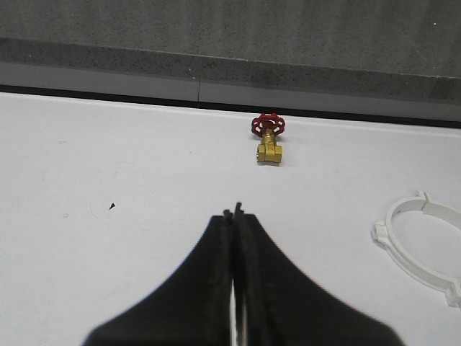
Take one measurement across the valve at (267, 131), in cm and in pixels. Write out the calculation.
True size ~ 7.4 cm
Edges: (266, 161), (268, 113)
Size in the image = sqrt((268 - 266)**2 + (161 - 113)**2) = 48 px
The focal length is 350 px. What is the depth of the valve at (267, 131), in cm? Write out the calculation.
Depth = focal length * true size / size in the image = 350 * 7.4 / 48 = 54.0 cm
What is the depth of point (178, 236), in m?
0.404
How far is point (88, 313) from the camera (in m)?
0.330
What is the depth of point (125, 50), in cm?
54.2
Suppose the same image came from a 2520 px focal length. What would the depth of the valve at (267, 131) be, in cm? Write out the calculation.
Depth = focal length * true size / size in the image = 2520 * 7.4 / 48 = 388.5 cm
